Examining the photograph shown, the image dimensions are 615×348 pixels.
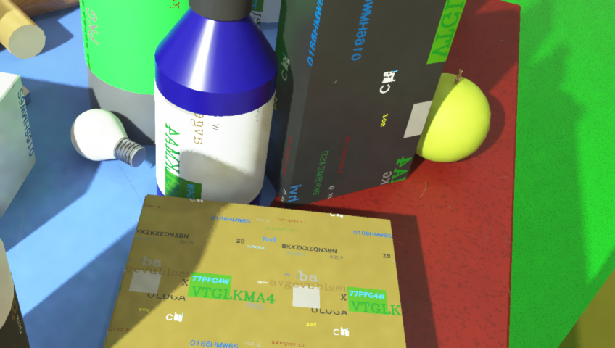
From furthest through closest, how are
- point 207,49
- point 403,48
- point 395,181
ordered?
point 395,181 → point 403,48 → point 207,49

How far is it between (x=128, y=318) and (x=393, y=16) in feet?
0.626

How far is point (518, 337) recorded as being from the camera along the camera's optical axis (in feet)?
4.733

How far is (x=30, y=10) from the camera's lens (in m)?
0.489

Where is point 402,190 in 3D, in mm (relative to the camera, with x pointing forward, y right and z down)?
(416, 61, 11)

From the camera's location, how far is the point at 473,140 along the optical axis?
16.23 inches

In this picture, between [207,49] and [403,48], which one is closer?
[207,49]

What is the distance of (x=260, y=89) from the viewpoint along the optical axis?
12.30 inches

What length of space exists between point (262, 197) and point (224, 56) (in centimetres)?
11.6

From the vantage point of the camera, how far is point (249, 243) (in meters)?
0.319

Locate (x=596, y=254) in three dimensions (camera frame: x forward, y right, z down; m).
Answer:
(1.679, 0.754, 0.209)

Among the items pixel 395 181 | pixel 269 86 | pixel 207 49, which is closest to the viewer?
pixel 207 49

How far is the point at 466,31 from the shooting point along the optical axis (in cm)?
59.2

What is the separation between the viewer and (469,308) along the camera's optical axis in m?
0.352

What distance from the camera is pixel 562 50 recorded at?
8.189 feet

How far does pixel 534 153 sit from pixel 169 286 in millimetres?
1844

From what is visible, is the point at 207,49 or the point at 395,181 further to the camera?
the point at 395,181

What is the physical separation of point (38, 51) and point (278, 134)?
0.687ft

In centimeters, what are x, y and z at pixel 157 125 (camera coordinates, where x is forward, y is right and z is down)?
(33.8, -7.9, -2.6)

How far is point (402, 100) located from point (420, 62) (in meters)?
0.025

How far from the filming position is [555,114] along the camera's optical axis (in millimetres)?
2150

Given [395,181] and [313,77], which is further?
[395,181]

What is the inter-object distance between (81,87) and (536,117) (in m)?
1.909
